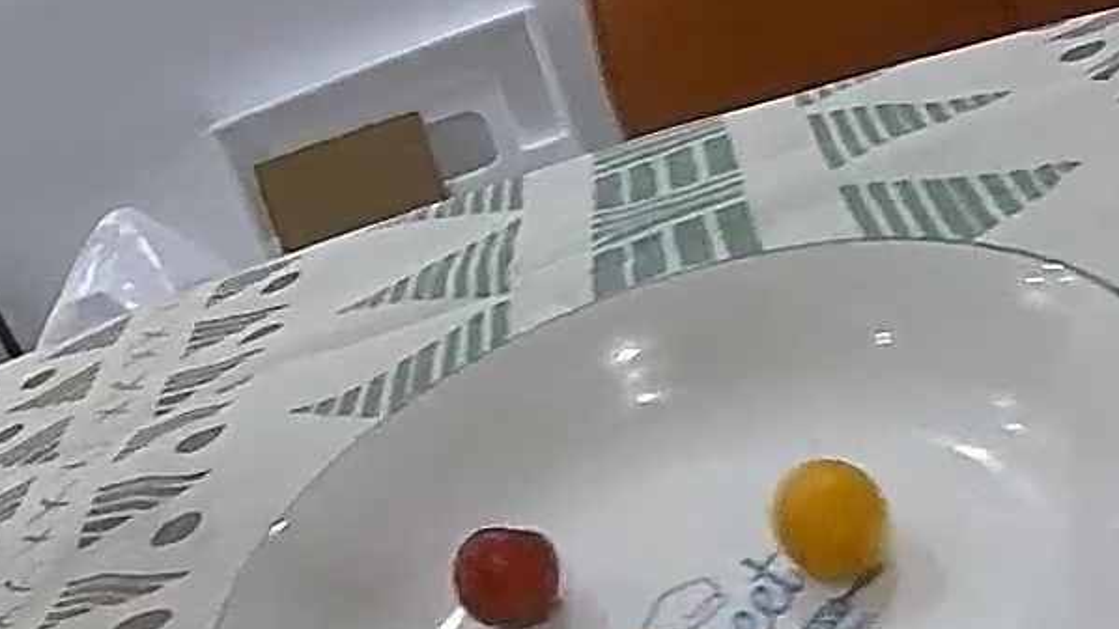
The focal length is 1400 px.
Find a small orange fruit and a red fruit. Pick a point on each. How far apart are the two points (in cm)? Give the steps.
Small orange fruit: at (826, 516), depth ~ 27.3 cm
Red fruit: at (507, 572), depth ~ 29.7 cm
Gap across the image ~ 6.5 cm
Depth gap = 29.7 - 27.3 = 2.4 cm
Total distance = sqrt(gap across the image**2 + depth gap**2) = sqrt(6.5**2 + 2.4**2) = 6.9 cm
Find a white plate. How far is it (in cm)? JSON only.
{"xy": [1063, 353], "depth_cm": 27.5}
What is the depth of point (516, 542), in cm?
30.0
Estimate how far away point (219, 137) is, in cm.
178.7
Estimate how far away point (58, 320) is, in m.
1.72
